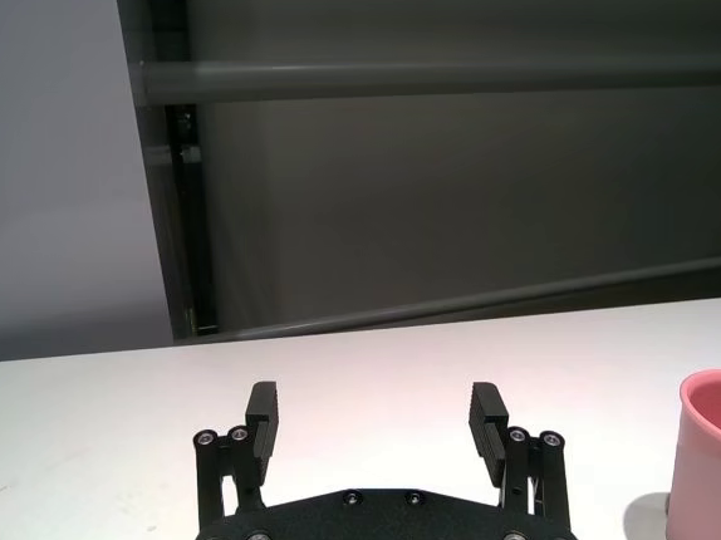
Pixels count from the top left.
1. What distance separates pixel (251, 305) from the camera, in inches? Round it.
35 inches
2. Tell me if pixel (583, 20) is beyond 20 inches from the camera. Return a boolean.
true
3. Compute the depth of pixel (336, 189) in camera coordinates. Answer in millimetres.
849 millimetres
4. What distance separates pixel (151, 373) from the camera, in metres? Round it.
0.39 metres
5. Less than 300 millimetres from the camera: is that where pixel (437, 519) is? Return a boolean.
true
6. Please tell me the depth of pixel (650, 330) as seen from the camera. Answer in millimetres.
453 millimetres
